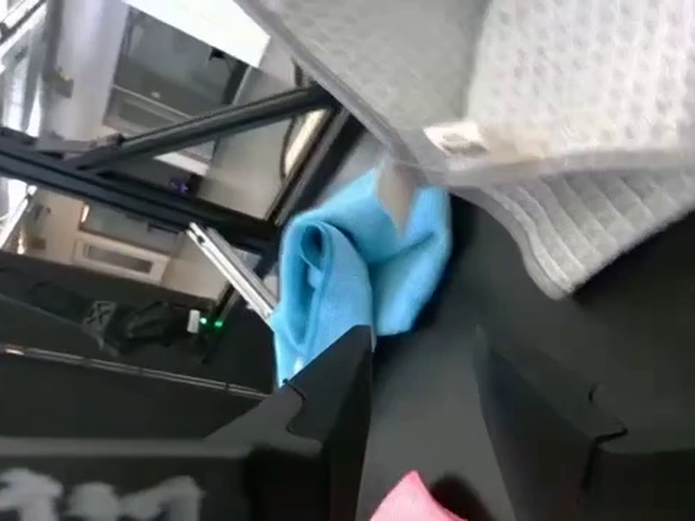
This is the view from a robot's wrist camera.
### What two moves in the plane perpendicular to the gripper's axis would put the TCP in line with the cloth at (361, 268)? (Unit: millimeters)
left: 20 mm / down: 49 mm

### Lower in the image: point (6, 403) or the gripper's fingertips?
point (6, 403)

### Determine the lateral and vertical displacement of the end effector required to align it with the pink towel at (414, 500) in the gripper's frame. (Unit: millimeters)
right: 7 mm / down: 118 mm

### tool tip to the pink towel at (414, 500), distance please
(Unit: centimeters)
around 13.5 cm

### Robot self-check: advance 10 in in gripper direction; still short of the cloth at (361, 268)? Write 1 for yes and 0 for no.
0

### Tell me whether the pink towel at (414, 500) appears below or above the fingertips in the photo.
below

